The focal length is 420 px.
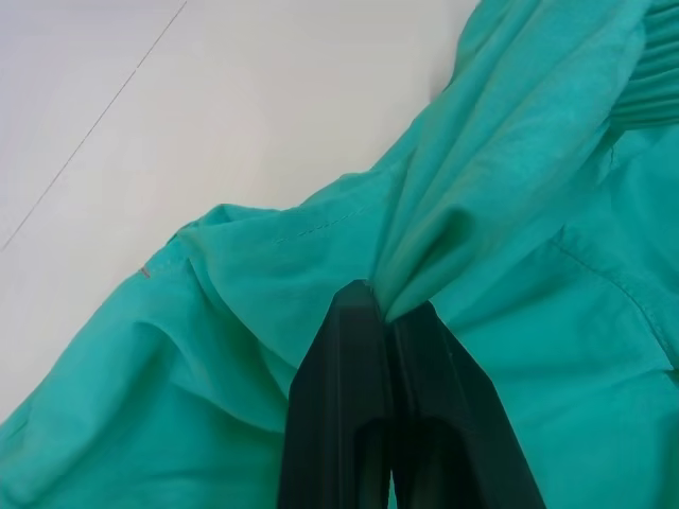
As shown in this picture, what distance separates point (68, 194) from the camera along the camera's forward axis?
0.21 m

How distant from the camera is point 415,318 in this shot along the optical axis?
0.07 metres

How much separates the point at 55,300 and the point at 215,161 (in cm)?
9.7

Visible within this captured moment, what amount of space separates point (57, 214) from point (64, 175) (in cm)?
3.0

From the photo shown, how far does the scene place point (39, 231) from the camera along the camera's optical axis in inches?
7.63

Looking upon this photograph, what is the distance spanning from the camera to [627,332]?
0.13 m

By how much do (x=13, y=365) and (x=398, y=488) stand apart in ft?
0.44

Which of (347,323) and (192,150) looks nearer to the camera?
(347,323)

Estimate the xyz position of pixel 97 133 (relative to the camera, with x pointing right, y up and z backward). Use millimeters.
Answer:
(-139, 71, -237)

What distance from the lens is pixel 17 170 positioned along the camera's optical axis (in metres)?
0.22

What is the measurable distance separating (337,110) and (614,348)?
17.3 centimetres

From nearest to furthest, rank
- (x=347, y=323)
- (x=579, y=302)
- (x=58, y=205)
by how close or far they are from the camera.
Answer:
(x=347, y=323), (x=579, y=302), (x=58, y=205)

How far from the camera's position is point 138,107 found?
9.79 inches

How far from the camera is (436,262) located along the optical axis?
7.5 centimetres

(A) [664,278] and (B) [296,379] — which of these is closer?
(B) [296,379]

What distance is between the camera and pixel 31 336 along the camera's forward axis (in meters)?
0.15

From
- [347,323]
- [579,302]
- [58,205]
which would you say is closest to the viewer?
[347,323]

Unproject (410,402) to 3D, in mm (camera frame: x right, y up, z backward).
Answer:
(10, -21, -61)

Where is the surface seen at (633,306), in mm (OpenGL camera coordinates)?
(96, -17, -134)

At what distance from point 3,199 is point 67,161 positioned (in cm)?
3.6

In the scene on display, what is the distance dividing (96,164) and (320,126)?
0.400 ft

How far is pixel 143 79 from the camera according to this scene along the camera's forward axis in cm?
26.6
